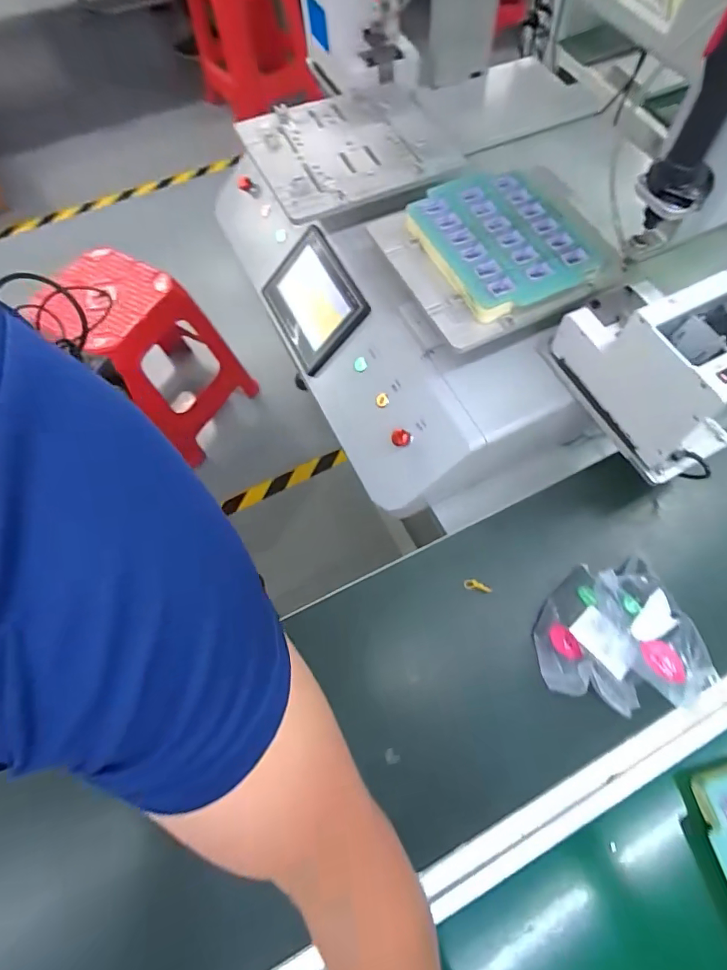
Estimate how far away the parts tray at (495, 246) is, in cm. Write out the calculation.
Endpoints: (460, 177), (554, 299)
Actual span ≈ 20.0 cm
Span in the image = sqrt((554 - 460)^2 + (299 - 177)^2) = 154 px
Focal length ≈ 470 px
Distance = focal length * actual span / span in the image = 470 * 20.0 / 154 = 61.0 cm
